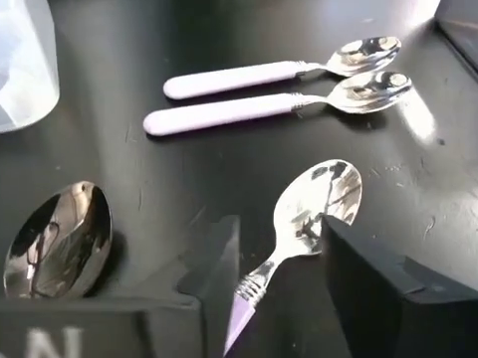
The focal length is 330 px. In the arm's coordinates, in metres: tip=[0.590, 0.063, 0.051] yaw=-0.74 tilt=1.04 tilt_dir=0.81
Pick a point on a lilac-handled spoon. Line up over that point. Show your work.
Lilac-handled spoon: at (310, 211)
Going straight down, the gripper lands at: (277, 272)
Gap right in the picture ≈ 0.016 m
Gap up in the picture ≈ 0.027 m
Picture right, in the arm's axes = (cos(yaw), sin(yaw)) = (cos(-0.74), sin(-0.74)) = (0.738, -0.674)
Picture up, in the arm's axes = (-sin(yaw), cos(yaw)) = (0.674, 0.738)
Move = gap right × picture right + gap up × picture up = 0.016 × (0.738, -0.674) + 0.027 × (0.674, 0.738) = (0.030, 0.009) m
New position = tip + move = (0.590, 0.063) + (0.030, 0.009) = (0.620, 0.072) m
Distance to move = √(0.030² + 0.009²) = 0.031 m
Lined up to begin with (within 0.02 m)? 0.031 ≥ 0.02, so no
